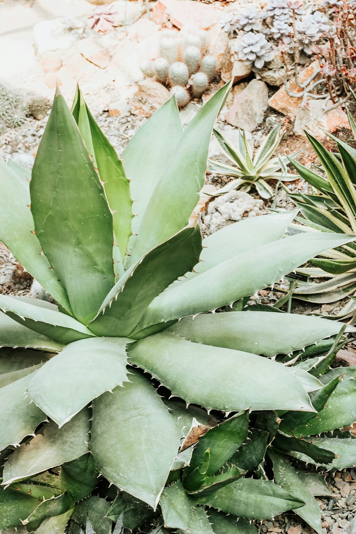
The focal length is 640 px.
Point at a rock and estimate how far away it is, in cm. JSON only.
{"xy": [292, 87], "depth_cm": 212.2}
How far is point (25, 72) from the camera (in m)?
2.901
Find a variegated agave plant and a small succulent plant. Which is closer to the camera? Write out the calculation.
Variegated agave plant: at (252, 164), depth ~ 193.5 cm
Small succulent plant: at (254, 50), depth ~ 215.4 cm
Comparison: 193.5 < 215.4
Closer to the camera: variegated agave plant
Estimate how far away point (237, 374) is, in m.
1.185
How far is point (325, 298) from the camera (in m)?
1.575
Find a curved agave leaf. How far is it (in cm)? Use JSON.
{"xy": [71, 213], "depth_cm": 122.7}
